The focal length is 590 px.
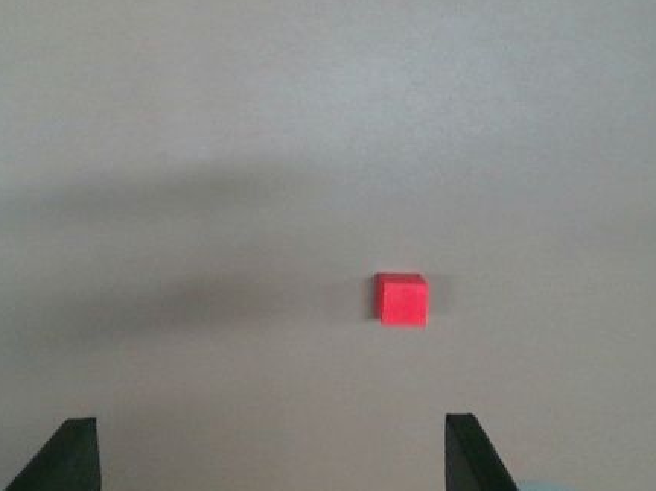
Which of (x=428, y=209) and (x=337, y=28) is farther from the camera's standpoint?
(x=428, y=209)

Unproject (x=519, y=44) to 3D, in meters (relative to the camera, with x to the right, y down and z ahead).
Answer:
(0.151, -0.159, 0.459)

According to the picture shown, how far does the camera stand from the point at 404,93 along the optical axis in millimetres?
463

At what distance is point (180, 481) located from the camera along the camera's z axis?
0.520m

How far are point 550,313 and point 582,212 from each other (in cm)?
9.0

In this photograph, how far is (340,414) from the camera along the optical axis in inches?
20.27

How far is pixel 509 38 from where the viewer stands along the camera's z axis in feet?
1.503

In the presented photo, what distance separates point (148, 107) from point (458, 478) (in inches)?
15.51

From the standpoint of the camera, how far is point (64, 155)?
0.460 meters

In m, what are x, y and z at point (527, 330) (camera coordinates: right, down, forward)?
(0.169, 0.072, 0.508)

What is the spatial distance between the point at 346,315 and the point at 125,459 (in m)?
0.230

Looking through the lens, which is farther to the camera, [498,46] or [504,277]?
[504,277]

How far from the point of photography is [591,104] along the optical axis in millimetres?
472

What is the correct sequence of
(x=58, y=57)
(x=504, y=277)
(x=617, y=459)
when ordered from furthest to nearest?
(x=617, y=459)
(x=504, y=277)
(x=58, y=57)

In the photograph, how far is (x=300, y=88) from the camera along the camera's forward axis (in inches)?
18.04

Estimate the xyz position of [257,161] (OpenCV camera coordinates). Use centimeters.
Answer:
(-5.6, -6.7, 46.8)

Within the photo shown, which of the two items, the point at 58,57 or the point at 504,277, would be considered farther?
the point at 504,277

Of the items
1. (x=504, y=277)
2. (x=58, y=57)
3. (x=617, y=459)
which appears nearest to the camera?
(x=58, y=57)

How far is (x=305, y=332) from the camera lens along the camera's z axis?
0.499m

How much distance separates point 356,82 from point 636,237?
0.876ft

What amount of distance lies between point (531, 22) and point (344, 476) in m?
0.411

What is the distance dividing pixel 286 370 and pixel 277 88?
0.234 meters

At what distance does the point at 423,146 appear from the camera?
47.2 centimetres
